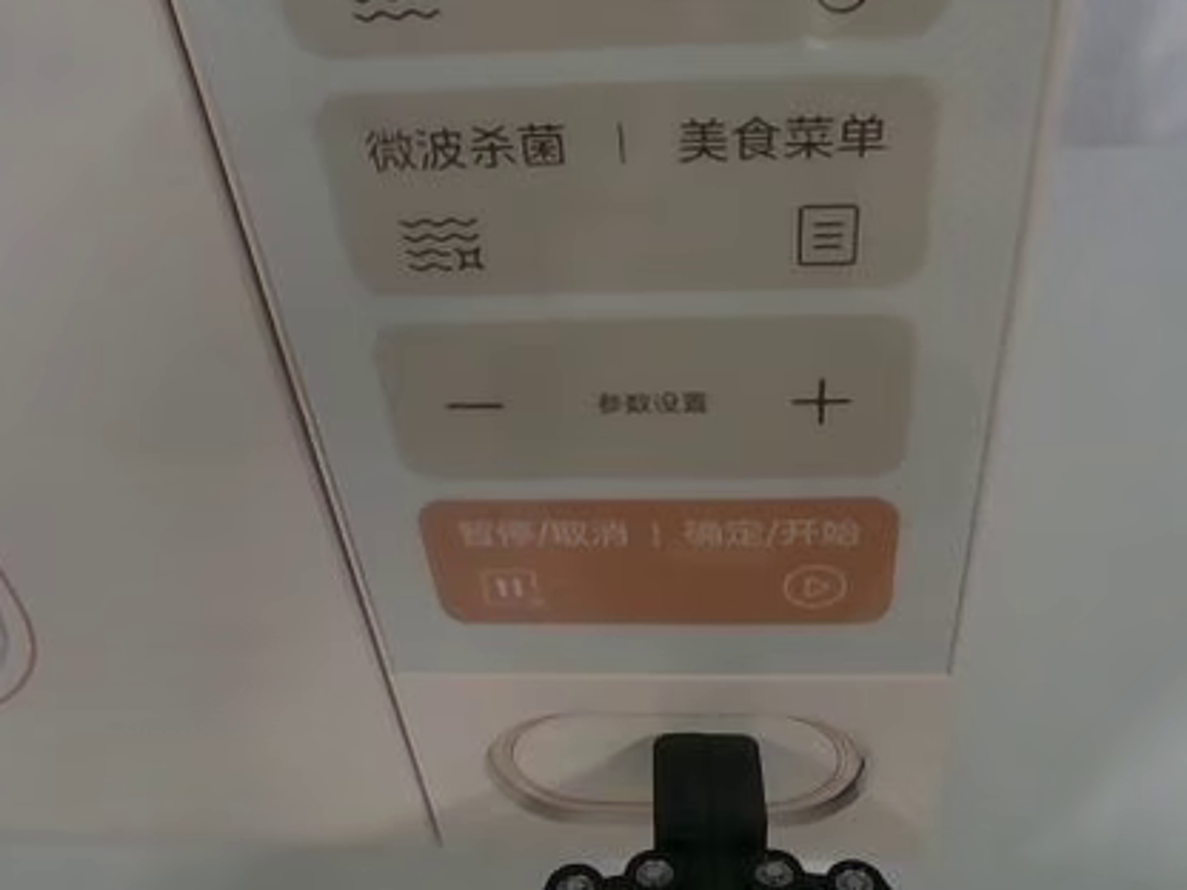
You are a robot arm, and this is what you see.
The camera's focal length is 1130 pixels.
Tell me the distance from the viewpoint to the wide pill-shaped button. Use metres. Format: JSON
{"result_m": 0.169}

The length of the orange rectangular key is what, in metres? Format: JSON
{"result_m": 0.058}

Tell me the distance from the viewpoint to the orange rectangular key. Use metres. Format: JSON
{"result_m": 0.141}

